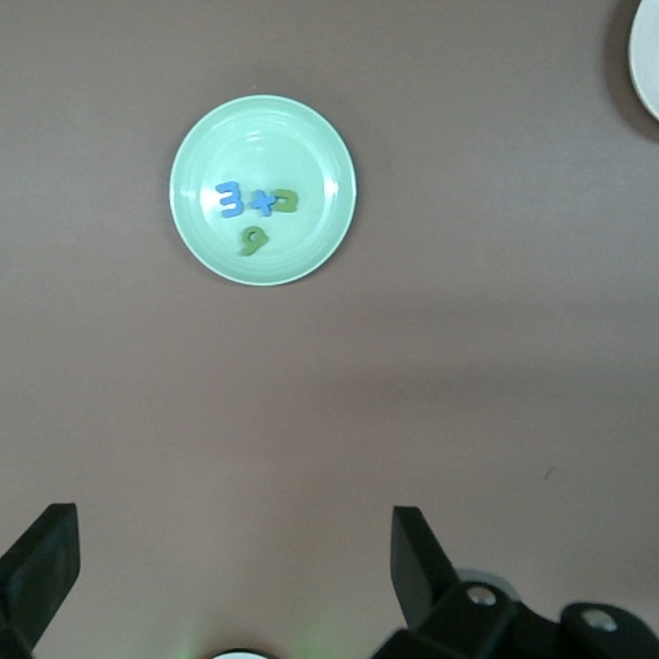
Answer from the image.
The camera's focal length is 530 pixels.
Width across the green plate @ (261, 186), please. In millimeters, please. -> About 198 mm across.
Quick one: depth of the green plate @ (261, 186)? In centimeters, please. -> 59.2 cm.
